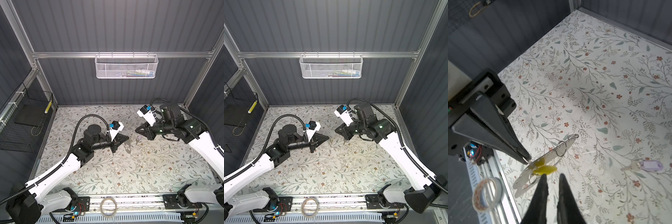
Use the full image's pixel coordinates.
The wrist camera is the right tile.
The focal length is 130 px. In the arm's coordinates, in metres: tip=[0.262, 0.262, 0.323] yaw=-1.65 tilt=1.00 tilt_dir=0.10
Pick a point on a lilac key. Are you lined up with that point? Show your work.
Lilac key: pixel (648, 166)
Where the gripper would land if lowered vertically: (584, 184)
Error right in the picture: about 0.168 m
Error up in the picture: about 0.040 m
Picture right, in the arm's axes = (cos(yaw), sin(yaw)) = (cos(-1.65), sin(-1.65)) = (-0.079, -0.997)
Picture up, in the arm's axes = (-sin(yaw), cos(yaw)) = (0.997, -0.079)
Move = error right * picture right + error up * picture up = 0.168 * (-0.079, -0.997) + 0.040 * (0.997, -0.079) = (0.027, -0.171) m
Target = tip + move = (0.262, 0.262) + (0.027, -0.171) = (0.289, 0.091) m
Distance to move = sqrt(0.027^2 + (-0.171)^2) = 0.173 m
Lined up (within 0.02 m)? 0.173 >= 0.02, so no
